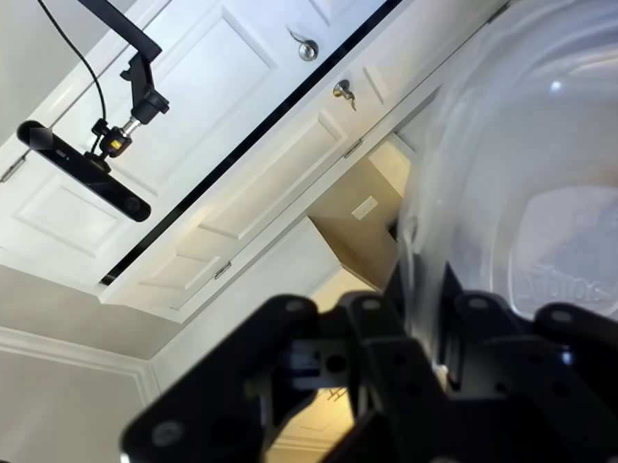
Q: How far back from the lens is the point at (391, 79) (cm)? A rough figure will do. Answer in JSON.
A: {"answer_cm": 180}
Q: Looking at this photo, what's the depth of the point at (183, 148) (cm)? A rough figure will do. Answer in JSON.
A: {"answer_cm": 164}
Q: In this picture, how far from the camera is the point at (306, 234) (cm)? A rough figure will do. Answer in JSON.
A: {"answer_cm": 208}
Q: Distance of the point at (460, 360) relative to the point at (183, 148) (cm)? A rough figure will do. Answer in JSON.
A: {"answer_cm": 160}
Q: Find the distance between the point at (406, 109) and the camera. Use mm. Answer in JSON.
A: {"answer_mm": 1965}
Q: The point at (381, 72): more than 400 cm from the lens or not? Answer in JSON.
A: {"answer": false}
